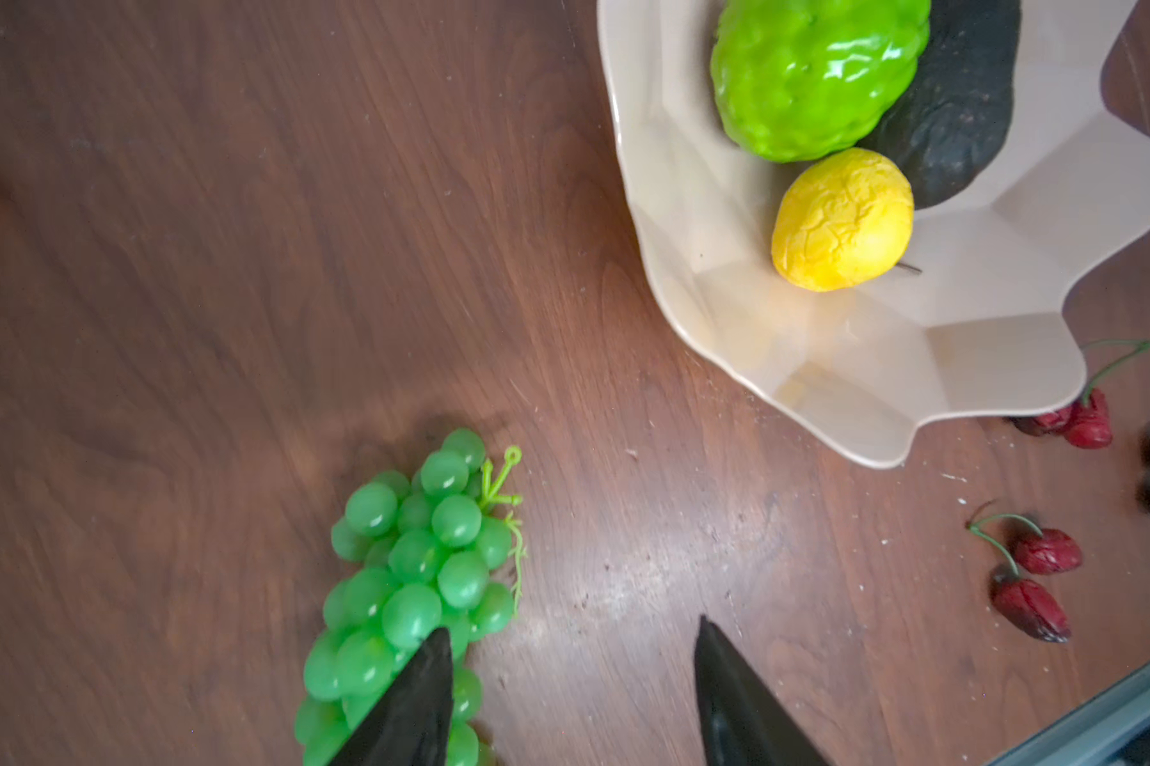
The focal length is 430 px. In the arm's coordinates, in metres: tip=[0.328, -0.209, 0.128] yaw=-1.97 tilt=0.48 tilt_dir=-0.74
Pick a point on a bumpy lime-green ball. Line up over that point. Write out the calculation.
Bumpy lime-green ball: at (811, 62)
Going straight down, the gripper lands at: (531, 507)
Error right in the image: about 0.098 m
Error up in the image: about 0.165 m
Image right, in the arm's axes = (cos(yaw), sin(yaw)) = (cos(-1.97), sin(-1.97)) = (-0.389, -0.921)
Image up, in the arm's axes = (-sin(yaw), cos(yaw)) = (0.921, -0.389)
Move = error right * image right + error up * image up = 0.098 * (-0.389, -0.921) + 0.165 * (0.921, -0.389) = (0.114, -0.154) m
Goal = tip + move = (0.328, -0.209) + (0.114, -0.154) = (0.442, -0.363) m
Length of the move = sqrt(0.114^2 + (-0.154)^2) = 0.192 m
Lined up before moving (within 0.02 m)? 0.192 >= 0.02, so no
